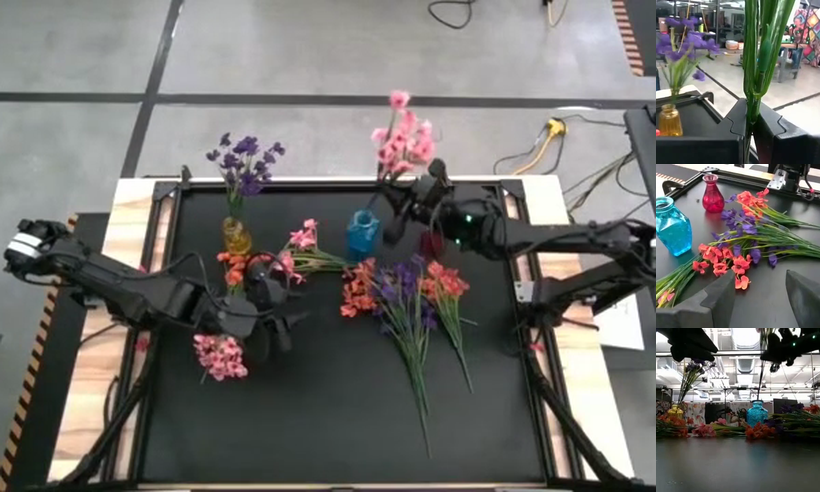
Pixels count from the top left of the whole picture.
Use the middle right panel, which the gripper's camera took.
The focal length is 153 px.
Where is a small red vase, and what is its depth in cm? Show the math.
Pixel: (712, 196)
Edge pixels: (713, 174), (713, 212)
Size in pixels = 212 − 174 = 38 px
True size ≈ 11.0 cm
Distance = focal length × true size ÷ size in pixels = 153 × 11.0 ÷ 38 = 44.3 cm
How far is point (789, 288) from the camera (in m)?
0.095
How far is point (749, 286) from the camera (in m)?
0.319
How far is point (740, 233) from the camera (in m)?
0.336
